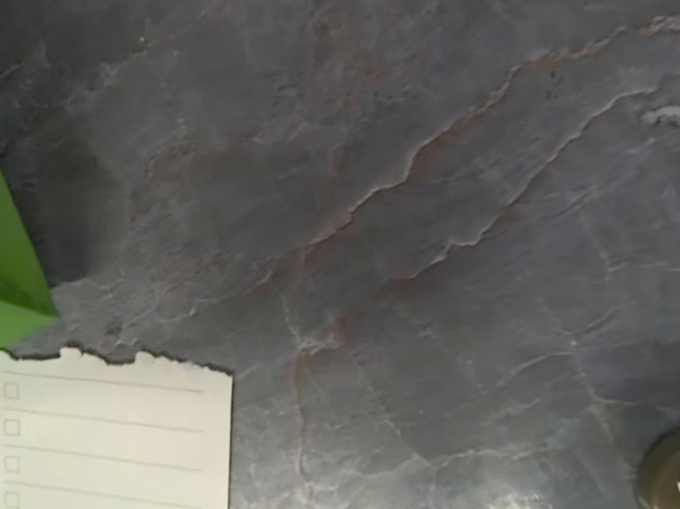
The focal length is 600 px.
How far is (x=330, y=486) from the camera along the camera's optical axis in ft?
0.507

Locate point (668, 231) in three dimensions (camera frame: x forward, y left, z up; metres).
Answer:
(0.153, -0.074, 0.004)

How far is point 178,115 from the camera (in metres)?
0.151

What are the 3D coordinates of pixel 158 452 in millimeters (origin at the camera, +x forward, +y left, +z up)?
(154, 49, -50)

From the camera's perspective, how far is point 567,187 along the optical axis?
15.2 cm

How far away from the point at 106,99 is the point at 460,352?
107 millimetres

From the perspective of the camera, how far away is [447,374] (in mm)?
154

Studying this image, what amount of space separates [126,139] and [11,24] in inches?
1.63

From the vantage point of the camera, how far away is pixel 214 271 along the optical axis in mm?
152

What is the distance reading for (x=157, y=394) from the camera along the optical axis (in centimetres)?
15.3

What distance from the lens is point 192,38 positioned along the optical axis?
15.0 cm

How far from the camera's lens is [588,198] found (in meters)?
0.152

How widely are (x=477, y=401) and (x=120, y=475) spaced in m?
0.095

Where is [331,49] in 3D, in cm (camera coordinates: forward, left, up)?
(15.0, 0.3, 4.5)

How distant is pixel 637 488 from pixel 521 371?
3.7 cm

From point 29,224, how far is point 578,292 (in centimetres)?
13.9

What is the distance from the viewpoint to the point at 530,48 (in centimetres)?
15.1

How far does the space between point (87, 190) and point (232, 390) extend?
6.2 cm
